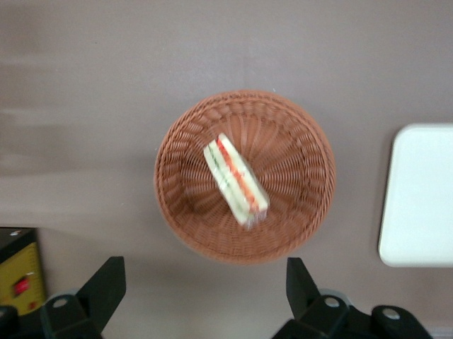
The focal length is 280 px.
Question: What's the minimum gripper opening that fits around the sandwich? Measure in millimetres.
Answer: Approx. 55 millimetres.

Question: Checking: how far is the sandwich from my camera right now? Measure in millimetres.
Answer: Approx. 403 millimetres.

